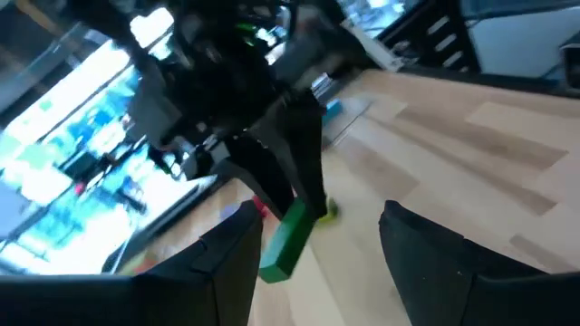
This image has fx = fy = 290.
(1) What side-to-side motion aligns the claw with the green notched block? In inches, please. Answer in JSON. Use signs: + is right.
Solution: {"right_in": -0.6}
(2) How far is it, along the gripper's heading, from the fingertips to the green notched block? In inches, please. Answer in JSON.
Solution: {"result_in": 2.3}
